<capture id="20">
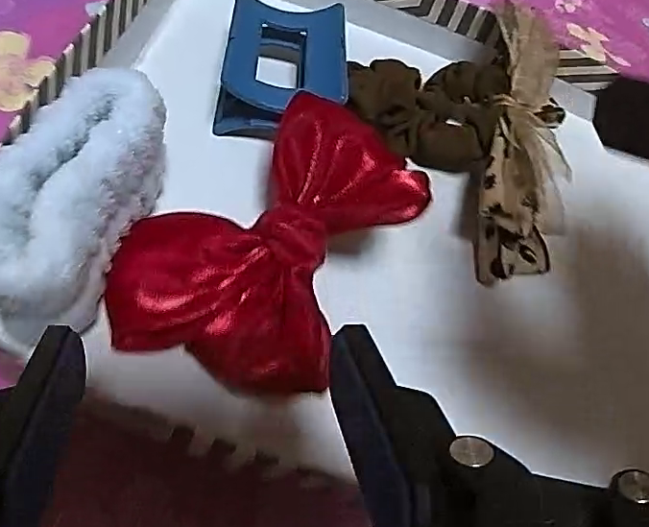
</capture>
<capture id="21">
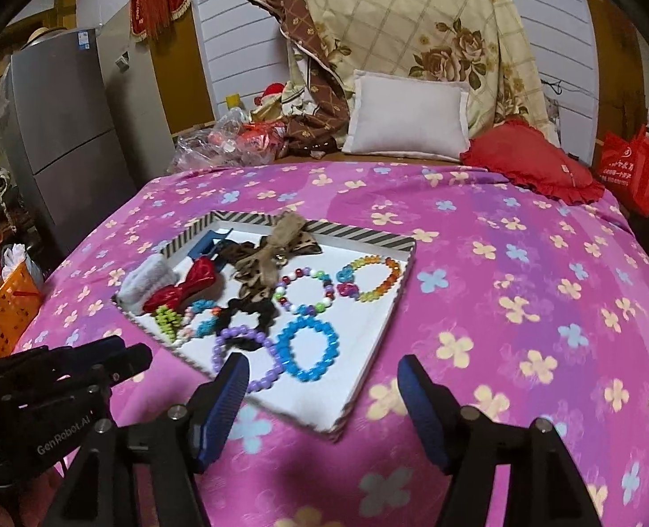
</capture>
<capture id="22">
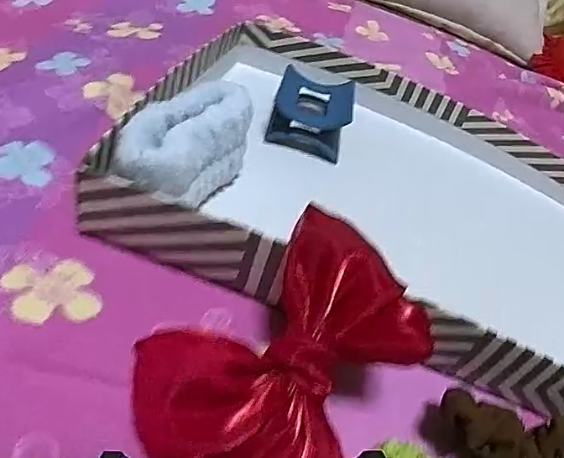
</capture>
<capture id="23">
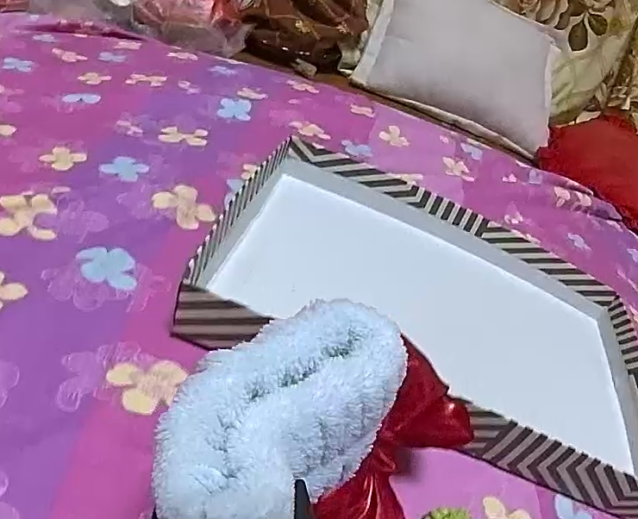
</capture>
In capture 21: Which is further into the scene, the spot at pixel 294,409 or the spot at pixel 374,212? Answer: spot at pixel 374,212
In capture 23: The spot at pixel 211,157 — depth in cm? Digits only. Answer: 45.4
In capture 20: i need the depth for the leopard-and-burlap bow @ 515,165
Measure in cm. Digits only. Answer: 21.9
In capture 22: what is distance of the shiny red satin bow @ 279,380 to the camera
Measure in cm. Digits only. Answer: 16.6
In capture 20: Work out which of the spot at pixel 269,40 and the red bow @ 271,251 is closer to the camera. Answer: red bow @ 271,251
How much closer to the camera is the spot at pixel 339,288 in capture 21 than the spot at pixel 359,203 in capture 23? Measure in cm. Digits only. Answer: 16.4
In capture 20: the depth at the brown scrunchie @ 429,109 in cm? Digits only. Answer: 24.1
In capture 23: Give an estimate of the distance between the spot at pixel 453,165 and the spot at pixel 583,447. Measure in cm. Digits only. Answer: 38.7
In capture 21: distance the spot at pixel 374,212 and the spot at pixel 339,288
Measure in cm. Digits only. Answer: 19.0
